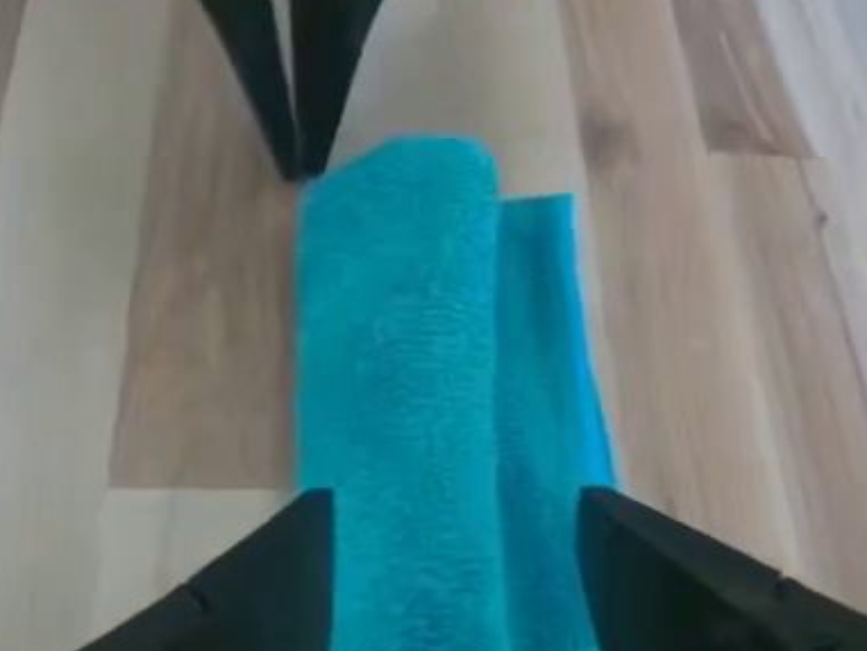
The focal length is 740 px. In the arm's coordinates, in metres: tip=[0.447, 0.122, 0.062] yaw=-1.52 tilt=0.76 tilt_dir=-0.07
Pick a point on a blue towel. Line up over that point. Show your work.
Blue towel: pixel (452, 429)
Going straight down, the gripper lands at: (412, 557)
Offset right in the image ≈ 0.008 m
Offset up in the image ≈ 0.028 m
Image right, in the arm's axes = (cos(yaw), sin(yaw)) = (cos(-1.52), sin(-1.52)) = (0.051, -0.999)
Image up, in the arm's axes = (-sin(yaw), cos(yaw)) = (0.999, 0.051)
Move = offset right × image right + offset up × image up = 0.008 × (0.051, -0.999) + 0.028 × (0.999, 0.051) = (0.028, -0.007) m
New position = tip + move = (0.447, 0.122) + (0.028, -0.007) = (0.475, 0.115) m
Distance to move = √(0.028² + (-0.007)²) = 0.029 m
Already lined up (within 0.02 m)? 0.029 ≥ 0.02, so no
